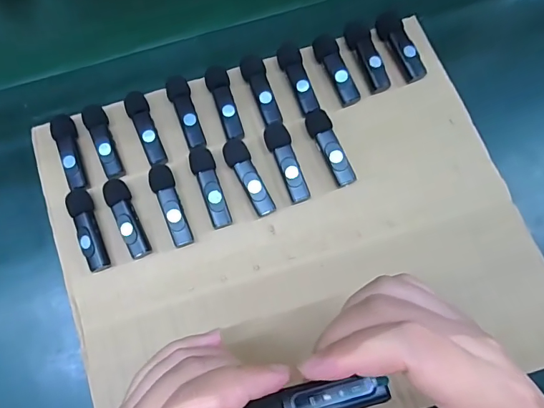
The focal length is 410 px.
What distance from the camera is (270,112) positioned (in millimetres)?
338

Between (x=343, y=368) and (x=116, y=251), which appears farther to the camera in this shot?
(x=116, y=251)

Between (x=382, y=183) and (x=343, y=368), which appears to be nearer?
(x=343, y=368)

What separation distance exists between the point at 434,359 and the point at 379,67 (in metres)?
0.262

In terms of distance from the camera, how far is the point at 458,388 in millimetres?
155

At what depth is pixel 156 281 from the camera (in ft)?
0.993

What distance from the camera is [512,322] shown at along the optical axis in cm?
32.8

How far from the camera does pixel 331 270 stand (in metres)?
0.319

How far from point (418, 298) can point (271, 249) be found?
0.459 feet

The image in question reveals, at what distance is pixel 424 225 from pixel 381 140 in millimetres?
77

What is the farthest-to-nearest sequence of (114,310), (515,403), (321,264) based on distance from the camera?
(321,264) → (114,310) → (515,403)

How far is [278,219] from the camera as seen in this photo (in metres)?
0.326

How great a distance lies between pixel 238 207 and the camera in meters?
0.323

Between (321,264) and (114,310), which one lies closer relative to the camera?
(114,310)

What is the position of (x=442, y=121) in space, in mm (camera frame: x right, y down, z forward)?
(137, -68, 366)

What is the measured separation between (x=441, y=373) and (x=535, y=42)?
1.266ft

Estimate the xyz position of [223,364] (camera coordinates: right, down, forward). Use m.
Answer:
(-0.021, 0.068, 0.171)

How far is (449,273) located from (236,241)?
16.0 cm

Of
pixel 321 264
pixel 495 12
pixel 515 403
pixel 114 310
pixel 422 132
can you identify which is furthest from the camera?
pixel 495 12

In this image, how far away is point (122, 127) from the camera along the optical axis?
328 mm

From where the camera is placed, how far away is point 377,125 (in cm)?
36.4

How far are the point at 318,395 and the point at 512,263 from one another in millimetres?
232

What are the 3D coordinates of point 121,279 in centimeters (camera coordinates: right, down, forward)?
(-11.5, 5.8, 29.8)
